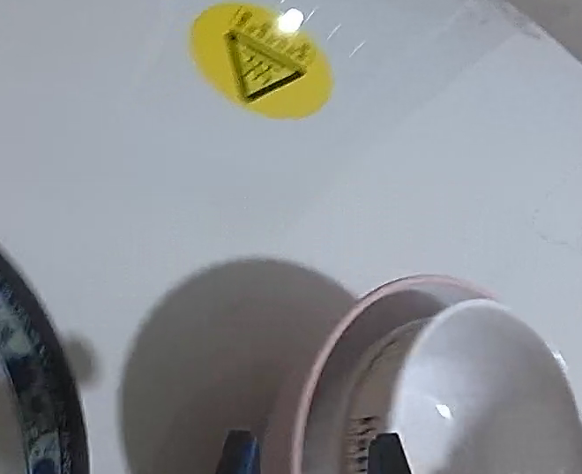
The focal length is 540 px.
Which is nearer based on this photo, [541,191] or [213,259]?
[213,259]

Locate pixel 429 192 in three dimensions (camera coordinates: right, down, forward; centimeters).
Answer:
(9.2, -3.1, 35.6)

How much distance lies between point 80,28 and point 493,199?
0.309m

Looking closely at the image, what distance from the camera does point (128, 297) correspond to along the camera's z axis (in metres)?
0.228

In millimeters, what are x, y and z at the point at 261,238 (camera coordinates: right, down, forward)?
(-15, 1, 275)

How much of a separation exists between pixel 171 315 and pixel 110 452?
66mm

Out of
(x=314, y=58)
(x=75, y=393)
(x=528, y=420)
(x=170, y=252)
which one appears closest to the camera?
(x=75, y=393)

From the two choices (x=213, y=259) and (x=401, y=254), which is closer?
(x=213, y=259)

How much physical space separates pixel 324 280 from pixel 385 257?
49 millimetres

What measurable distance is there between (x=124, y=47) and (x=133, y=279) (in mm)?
138

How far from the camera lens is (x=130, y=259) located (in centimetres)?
23.7

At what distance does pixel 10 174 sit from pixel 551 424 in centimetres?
26.1

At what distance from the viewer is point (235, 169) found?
11.23 inches

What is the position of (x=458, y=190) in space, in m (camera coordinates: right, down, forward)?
(0.120, -0.035, 0.375)

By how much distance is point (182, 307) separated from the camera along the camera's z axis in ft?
0.785

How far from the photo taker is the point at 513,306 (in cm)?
35.5

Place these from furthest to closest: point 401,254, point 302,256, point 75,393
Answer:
point 401,254
point 302,256
point 75,393

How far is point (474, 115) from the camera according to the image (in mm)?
431

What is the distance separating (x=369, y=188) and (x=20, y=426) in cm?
23.6

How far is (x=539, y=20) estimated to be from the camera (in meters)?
1.218

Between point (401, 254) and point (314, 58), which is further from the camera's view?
point (314, 58)

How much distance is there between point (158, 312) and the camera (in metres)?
0.233

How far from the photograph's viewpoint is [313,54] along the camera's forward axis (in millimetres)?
357
